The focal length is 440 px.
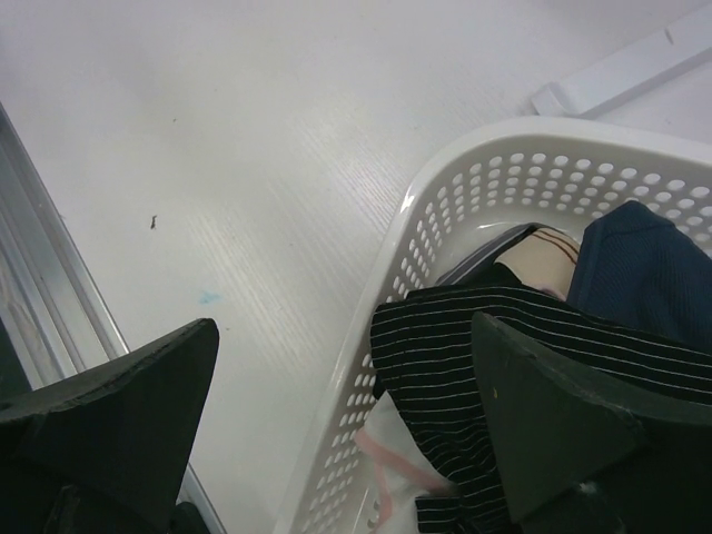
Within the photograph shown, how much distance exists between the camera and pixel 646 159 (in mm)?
221

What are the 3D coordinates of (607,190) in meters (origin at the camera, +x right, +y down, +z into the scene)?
(0.145, -0.046, 0.253)

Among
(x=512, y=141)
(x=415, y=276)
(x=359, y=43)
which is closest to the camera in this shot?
(x=512, y=141)

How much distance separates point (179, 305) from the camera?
0.350 meters

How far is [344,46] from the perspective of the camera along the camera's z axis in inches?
14.31

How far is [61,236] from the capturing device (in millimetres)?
386

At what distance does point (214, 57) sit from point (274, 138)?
105mm

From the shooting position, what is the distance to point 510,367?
0.111 meters

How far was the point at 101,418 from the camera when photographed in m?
0.083

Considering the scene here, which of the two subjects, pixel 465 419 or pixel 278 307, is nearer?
pixel 465 419

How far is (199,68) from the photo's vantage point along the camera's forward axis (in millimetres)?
389

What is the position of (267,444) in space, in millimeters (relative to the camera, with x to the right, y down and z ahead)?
(-65, 126, 316)

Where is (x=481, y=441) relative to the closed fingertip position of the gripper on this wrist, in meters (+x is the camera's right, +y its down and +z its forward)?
(0.058, 0.054, 0.037)

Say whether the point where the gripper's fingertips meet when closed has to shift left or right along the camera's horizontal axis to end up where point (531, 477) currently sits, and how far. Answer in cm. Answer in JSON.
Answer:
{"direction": "right", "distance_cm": 4.4}

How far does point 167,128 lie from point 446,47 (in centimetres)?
24.6

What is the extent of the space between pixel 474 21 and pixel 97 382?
0.366 meters

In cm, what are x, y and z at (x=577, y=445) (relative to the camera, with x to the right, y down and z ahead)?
(3.9, 3.1, 7.7)

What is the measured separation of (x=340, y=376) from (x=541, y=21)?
0.305m

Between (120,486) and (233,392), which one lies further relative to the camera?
(233,392)

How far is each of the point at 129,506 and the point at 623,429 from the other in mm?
96

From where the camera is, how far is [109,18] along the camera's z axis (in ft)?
1.384

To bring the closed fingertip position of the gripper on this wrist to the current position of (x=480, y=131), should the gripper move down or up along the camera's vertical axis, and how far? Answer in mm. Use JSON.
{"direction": "up", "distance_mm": 94}

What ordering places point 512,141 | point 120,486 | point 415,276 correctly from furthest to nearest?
1. point 415,276
2. point 512,141
3. point 120,486

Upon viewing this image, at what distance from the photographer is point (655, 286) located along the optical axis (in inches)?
8.43

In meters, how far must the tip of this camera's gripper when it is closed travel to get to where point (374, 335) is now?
0.061

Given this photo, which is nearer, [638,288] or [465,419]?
[465,419]

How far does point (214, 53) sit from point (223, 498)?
367mm
